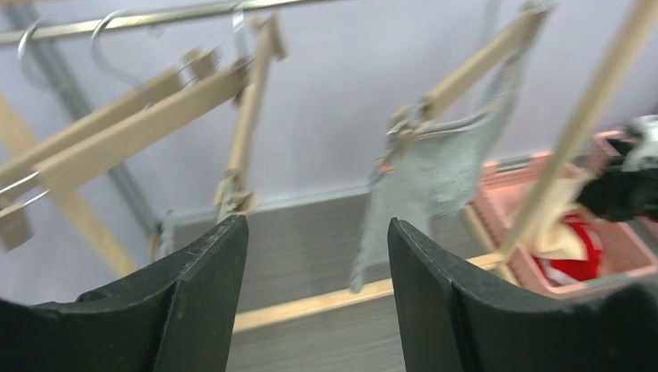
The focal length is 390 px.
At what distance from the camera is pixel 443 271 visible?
0.09 m

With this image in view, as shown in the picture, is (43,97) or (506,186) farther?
(506,186)

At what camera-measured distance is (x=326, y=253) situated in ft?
2.56

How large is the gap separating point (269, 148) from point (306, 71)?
0.18 metres

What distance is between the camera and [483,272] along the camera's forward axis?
0.299ft

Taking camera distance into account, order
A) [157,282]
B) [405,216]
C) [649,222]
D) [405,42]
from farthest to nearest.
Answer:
[649,222]
[405,42]
[405,216]
[157,282]

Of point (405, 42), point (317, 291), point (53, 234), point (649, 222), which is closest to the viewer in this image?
point (53, 234)

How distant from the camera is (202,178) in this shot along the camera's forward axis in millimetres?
791

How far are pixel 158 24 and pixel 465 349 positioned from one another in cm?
29.2

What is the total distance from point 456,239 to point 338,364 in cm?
34.2

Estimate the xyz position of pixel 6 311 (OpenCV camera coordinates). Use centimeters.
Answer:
(-3.4, 1.3, 4.0)

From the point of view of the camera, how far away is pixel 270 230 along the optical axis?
0.82 metres

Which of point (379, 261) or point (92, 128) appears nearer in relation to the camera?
point (92, 128)

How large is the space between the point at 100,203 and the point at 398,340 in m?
0.56

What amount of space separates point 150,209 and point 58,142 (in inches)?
21.64

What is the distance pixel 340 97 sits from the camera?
0.71 metres

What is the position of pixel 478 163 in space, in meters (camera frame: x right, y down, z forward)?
(0.192, -0.029, 0.502)

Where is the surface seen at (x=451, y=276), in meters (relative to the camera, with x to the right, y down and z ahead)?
(0.027, 0.020, 0.087)

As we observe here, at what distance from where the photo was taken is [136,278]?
3.35 inches

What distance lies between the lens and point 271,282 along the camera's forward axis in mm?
742

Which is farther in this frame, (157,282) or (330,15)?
(330,15)

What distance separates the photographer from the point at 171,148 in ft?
2.35
